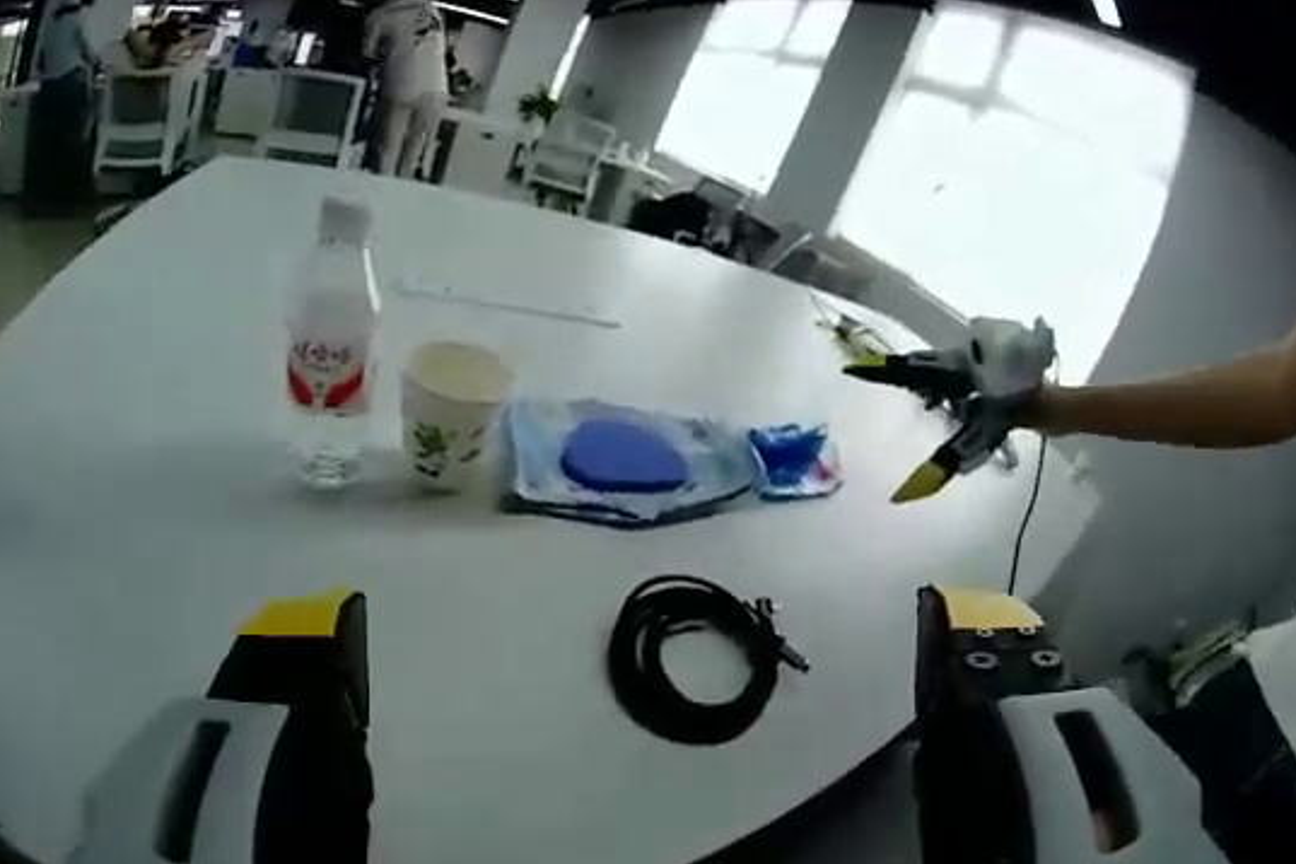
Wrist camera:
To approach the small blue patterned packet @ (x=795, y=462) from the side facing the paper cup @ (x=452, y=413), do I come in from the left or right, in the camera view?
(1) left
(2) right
1
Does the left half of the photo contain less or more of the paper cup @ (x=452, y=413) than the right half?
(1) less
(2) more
2
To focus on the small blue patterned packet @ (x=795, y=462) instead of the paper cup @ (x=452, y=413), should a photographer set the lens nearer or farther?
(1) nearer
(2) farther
2
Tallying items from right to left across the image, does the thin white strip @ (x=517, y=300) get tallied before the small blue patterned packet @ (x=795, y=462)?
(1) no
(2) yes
1
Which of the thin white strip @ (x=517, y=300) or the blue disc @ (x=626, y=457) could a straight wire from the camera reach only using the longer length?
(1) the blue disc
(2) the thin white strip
2
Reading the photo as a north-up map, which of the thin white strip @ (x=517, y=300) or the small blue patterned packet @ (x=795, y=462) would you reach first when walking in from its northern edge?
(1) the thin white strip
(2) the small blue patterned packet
1
